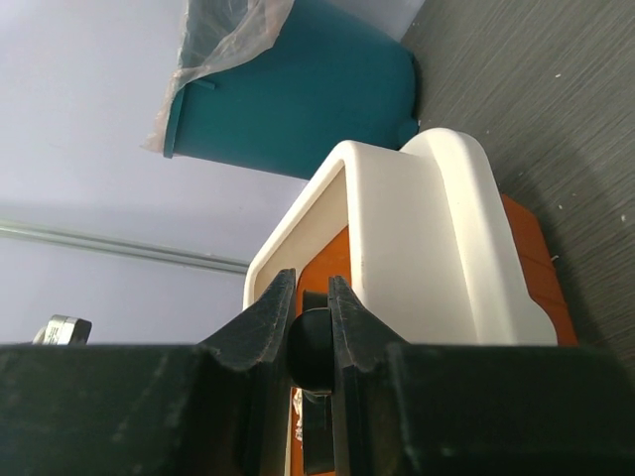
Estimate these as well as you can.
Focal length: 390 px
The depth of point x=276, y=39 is 0.35 m.
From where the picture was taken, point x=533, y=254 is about 0.25 m away.
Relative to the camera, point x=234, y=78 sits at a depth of 0.37 m.
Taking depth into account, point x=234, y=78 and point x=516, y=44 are 0.26 m apart.
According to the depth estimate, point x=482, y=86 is 0.37 m from the camera.
